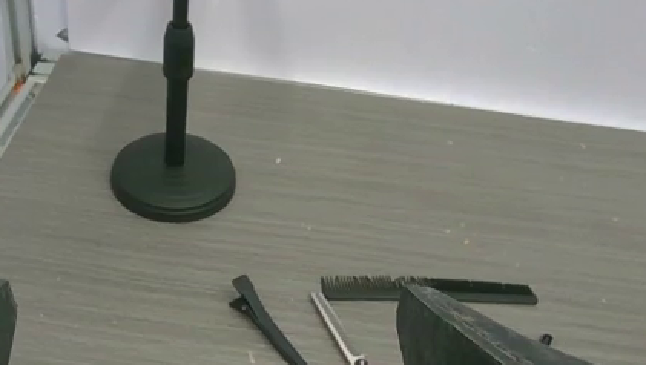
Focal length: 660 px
Q1. How far off is the surface at (244, 233) from whoever took this picture? Measure in m.
A1. Around 0.545 metres.

Q2. In this picture, how far from the camera is the surface at (37, 62)? Measure in m.
A2. Around 0.725 metres.

Q3. The surface at (636, 224) vs the surface at (46, 282), which is nearer the lens?
A3. The surface at (46, 282).

Q4. What's the range from the camera to the surface at (488, 272)? Measure in m.
A4. Around 0.566 metres.

Q5. Range to the surface at (214, 220)? Measure in m.
A5. Around 0.551 metres.

